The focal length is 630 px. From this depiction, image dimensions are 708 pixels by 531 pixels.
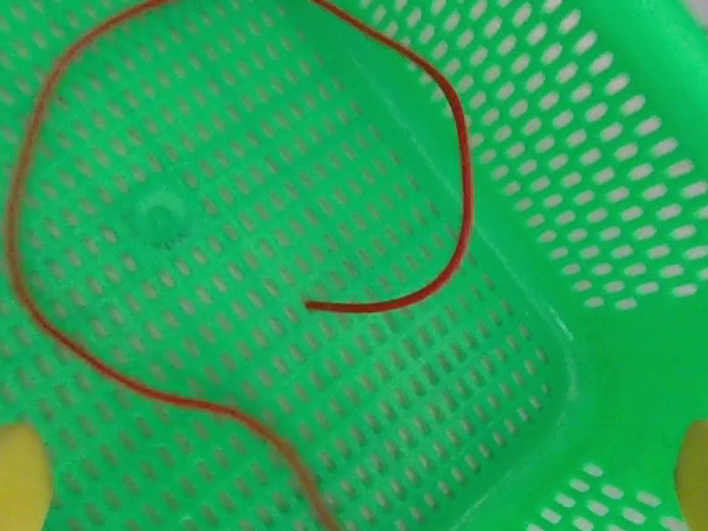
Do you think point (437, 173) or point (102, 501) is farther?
point (437, 173)

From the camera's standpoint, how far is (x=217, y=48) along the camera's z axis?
22.1 centimetres

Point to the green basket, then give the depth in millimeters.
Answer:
[668, 160], 171 millimeters

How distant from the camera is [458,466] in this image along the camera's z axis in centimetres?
22.6

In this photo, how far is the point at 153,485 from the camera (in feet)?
0.666

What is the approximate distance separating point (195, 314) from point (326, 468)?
0.068m

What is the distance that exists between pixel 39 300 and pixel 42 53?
0.276 ft

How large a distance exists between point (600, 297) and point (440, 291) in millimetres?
55

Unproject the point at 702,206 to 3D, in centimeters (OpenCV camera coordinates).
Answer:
(9.6, -1.6, 17.2)

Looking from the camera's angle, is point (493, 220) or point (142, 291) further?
point (493, 220)

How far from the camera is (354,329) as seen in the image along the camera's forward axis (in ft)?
0.727

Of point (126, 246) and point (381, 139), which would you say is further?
point (381, 139)

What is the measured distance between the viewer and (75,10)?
21.2 centimetres

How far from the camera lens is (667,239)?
0.187 meters

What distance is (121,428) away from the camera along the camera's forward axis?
202 millimetres

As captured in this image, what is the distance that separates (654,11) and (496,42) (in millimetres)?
49

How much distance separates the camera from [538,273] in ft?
0.758

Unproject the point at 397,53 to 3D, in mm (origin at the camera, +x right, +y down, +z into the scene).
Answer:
(16, -76, 221)
